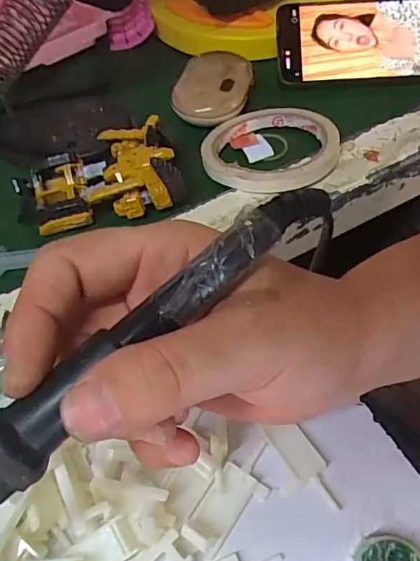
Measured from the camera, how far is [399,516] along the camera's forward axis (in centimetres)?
23.8

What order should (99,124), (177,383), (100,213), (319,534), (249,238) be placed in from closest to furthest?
(177,383) < (249,238) < (319,534) < (100,213) < (99,124)

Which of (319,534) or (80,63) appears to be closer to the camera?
(319,534)

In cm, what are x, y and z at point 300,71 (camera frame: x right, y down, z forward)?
(7.6, -17.6, 41.6)

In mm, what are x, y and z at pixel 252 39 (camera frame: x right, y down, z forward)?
(37, -214, 438)

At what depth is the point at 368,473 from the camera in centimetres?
24.9

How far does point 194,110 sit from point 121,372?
30.8cm

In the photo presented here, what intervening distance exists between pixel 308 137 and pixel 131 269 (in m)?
0.27

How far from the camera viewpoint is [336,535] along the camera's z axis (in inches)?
9.27

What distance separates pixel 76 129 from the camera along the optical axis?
39.6 cm

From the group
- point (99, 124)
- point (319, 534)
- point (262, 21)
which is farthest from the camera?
point (262, 21)

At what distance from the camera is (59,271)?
0.15 m

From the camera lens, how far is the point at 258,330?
0.14 m

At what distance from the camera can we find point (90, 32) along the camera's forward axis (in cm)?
46.2

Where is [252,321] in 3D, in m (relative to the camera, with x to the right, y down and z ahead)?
(0.012, 0.012, 0.145)

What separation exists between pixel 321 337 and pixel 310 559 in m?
0.13

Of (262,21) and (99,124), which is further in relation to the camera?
(262,21)

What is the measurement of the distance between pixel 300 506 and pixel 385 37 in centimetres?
37.5

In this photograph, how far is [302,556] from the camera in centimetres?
23.2

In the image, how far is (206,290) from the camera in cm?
15.0

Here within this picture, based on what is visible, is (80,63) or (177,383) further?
(80,63)

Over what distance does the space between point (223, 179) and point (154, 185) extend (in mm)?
49

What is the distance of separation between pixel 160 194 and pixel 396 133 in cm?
18.1
